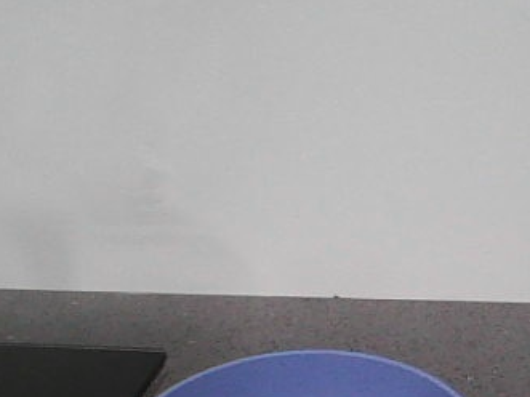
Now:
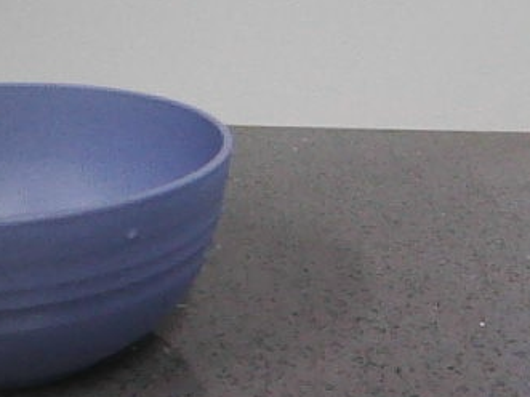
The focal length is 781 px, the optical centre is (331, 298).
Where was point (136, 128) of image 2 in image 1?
[399, 394]
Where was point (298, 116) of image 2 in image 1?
[526, 293]
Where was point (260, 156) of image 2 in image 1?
[491, 346]
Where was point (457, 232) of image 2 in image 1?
out of view
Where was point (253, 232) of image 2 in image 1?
out of view
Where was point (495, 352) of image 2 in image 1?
out of view
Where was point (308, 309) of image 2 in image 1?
out of view
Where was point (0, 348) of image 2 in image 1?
out of view
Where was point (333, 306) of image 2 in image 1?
out of view
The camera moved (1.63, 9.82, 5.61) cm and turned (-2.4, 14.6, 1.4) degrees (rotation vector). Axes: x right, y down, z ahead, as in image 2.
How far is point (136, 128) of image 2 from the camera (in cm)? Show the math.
Match in image 1: (399, 394)
Lens distortion: small
With the camera's turn undone = (399, 394) rotated by (2.4, -14.6, -1.4) degrees = (201, 362)
Disparity in y = 362 − 128 = 234 px
Pixels from centre = 362 − 298 = 64 px
Depth = (focal length × move down − pixels from centre × move ahead) ÷ disparity = (781 × 9.82 − 64 × 5.61) ÷ 234 = (7669.42 − 359.04) ÷ 234 = 7310.38 ÷ 234 = 31.2 cm
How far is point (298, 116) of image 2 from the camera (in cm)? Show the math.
Match in image 1: (526, 293)
Lens distortion: small
With the camera's turn undone = (526, 293) rotated by (2.4, -14.6, -1.4) degrees = (323, 258)
Disparity in y = 258 − 116 = 142 px
Pixels from centre = 258 − 298 = -40 px
Depth = (focal length × move down − pixels from centre × move ahead) ÷ disparity = (781 × 9.82 − (-40) × 5.61) ÷ 142 = (7669.42 − (-224.4)) ÷ 142 = 7893.82 ÷ 142 = 55.6 cm
